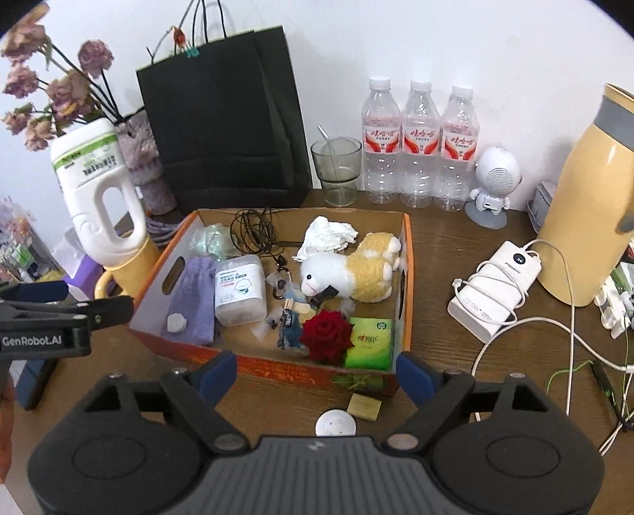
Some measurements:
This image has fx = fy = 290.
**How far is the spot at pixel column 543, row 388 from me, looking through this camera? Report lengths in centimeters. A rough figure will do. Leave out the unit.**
26

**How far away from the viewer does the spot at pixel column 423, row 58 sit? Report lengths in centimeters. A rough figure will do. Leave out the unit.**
33

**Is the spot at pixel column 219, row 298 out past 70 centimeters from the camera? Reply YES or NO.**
NO

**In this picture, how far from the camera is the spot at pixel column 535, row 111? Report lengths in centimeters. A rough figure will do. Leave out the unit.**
32

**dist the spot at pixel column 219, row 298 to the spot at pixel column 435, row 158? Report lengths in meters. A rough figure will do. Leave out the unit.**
0.38

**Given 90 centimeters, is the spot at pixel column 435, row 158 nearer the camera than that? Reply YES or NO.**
YES

